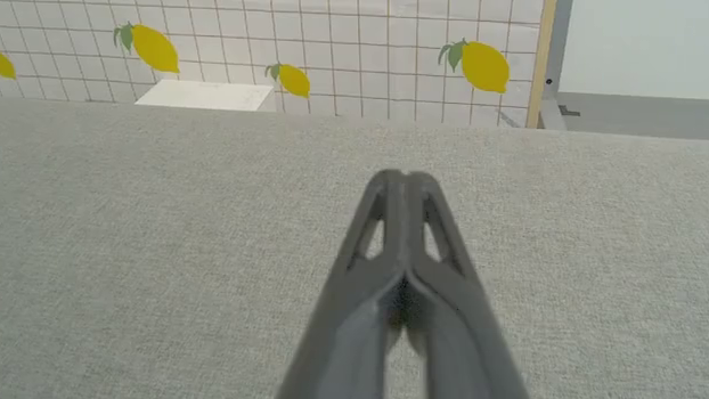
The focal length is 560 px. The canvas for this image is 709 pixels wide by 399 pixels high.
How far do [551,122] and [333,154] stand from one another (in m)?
0.701

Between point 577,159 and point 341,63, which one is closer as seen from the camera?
point 577,159

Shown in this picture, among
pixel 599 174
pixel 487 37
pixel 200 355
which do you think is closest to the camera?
pixel 200 355

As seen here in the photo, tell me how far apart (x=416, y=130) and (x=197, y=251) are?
0.644 ft

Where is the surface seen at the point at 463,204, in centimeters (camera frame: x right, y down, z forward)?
(6.9, 0.3, 35.1)

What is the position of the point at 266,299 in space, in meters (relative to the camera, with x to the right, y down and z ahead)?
(-0.044, 0.050, 0.296)

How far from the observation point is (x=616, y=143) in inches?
16.66

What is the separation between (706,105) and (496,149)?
85.8 centimetres

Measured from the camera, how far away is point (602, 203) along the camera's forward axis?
1.154 feet

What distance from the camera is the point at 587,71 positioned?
1.029 meters

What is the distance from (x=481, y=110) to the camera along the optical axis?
946mm

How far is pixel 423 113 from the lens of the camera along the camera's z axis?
0.956 meters

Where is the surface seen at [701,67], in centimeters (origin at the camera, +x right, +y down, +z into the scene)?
(64.1, -24.0, 98.0)

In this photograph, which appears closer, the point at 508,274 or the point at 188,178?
the point at 508,274

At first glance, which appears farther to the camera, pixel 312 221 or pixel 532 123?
pixel 532 123

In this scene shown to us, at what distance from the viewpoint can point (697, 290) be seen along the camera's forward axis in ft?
0.943

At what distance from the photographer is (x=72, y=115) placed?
488 millimetres

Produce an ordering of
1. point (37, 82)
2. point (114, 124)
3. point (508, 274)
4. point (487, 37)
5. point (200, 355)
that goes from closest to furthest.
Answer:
point (200, 355), point (508, 274), point (114, 124), point (487, 37), point (37, 82)

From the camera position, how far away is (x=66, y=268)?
320mm

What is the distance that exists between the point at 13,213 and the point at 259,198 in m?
0.153

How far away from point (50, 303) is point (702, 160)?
429 mm

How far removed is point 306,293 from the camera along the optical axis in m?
0.297

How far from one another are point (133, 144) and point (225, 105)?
54.7cm
